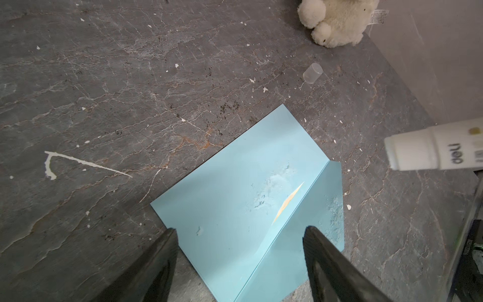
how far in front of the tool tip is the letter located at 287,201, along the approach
About 92mm, forward only.
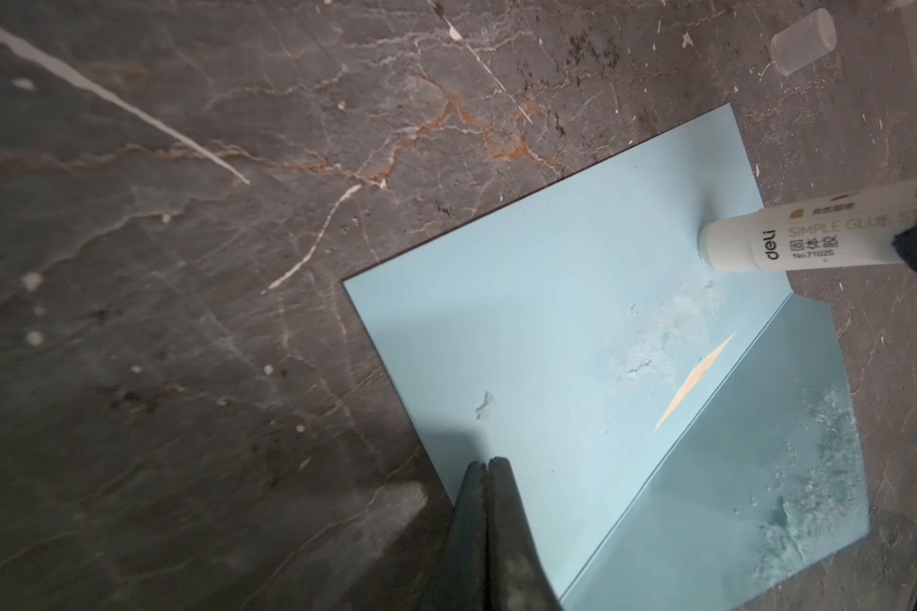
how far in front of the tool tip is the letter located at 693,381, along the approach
About 52mm, forward only.
